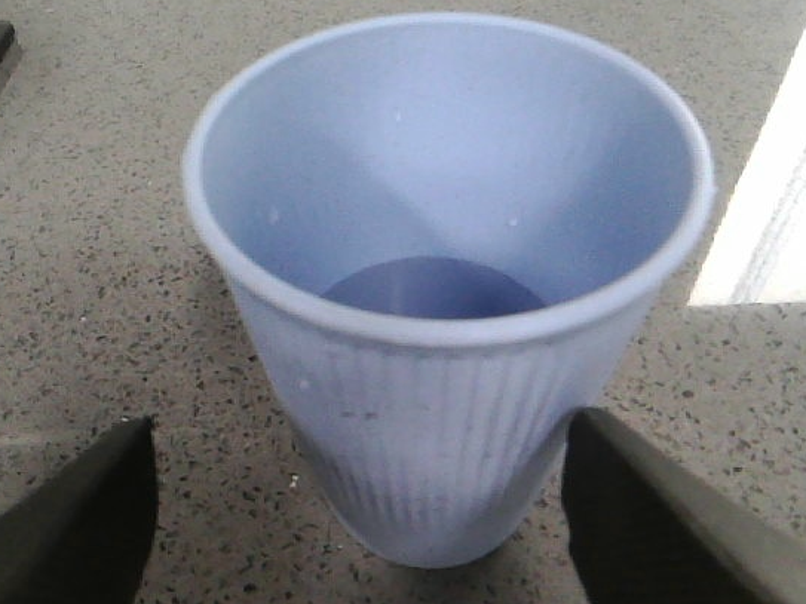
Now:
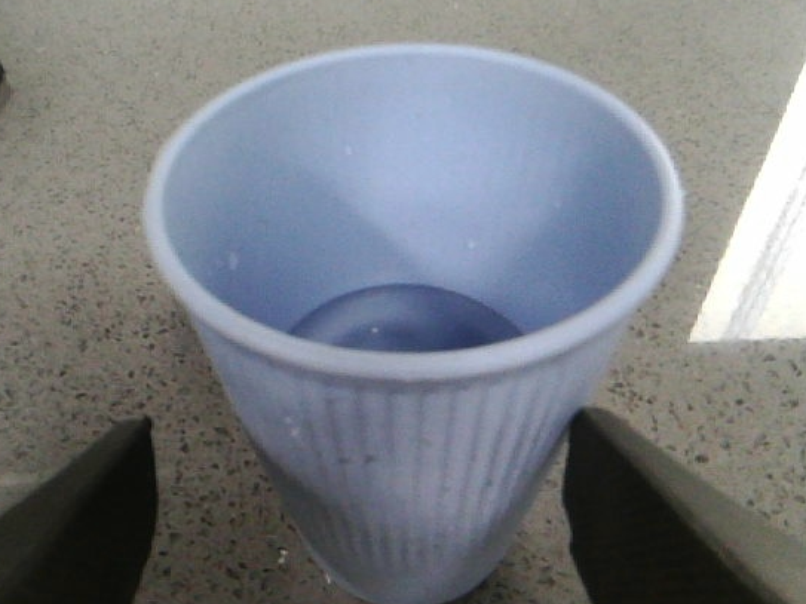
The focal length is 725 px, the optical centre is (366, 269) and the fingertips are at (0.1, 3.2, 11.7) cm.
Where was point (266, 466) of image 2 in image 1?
[277, 403]
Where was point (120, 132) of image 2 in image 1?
[130, 91]
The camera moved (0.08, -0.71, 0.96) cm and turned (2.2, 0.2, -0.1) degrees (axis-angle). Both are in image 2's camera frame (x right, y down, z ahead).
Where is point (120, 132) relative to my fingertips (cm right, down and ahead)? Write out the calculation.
Match in image 1: (130, 91)
Lens distortion: small
With the camera's turn undone = (130, 91) rotated by (-2.2, -0.2, 0.1) degrees = (130, 120)
Disparity in y = 120 - 132 = -12 px
Pixels from centre = 120 - 269 = -149 px
Depth = (focal length * move down - pixels from centre * move ahead) / disparity = (725 * (-0.71) - (-149) * 0.96) / (-12) = (-514.75 - (-143.04)) / (-12) = -371.71 / (-12) = 31.0 cm
Right of the camera = (x - centre x) * depth / focal length = (120 - 366) * 31.0 / 725 = -10.5 cm
Down from the camera = (y - centre y) * depth / focal length = (132 - 269) * 31.0 / 725 = -5.9 cm
From the fingertips = (right, down, depth) - fingertips = (-10.5, -5.9, 31.0) - (0.1, 3.2, 11.7) = (-10.6, -9.1, 19.3) cm
Is that point where the fingertips would close? no
